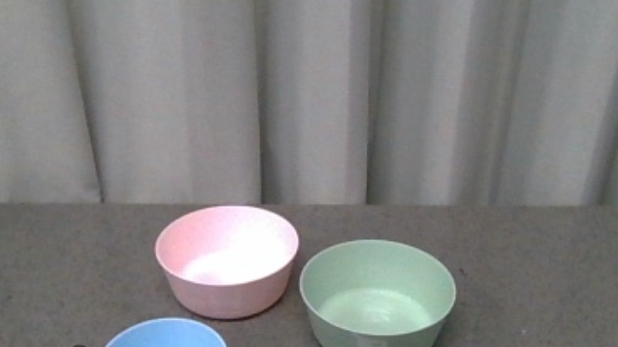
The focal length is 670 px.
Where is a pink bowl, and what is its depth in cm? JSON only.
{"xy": [226, 257], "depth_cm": 61.8}
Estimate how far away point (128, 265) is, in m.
0.617
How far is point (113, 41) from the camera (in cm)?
63.9
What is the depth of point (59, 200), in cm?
72.1
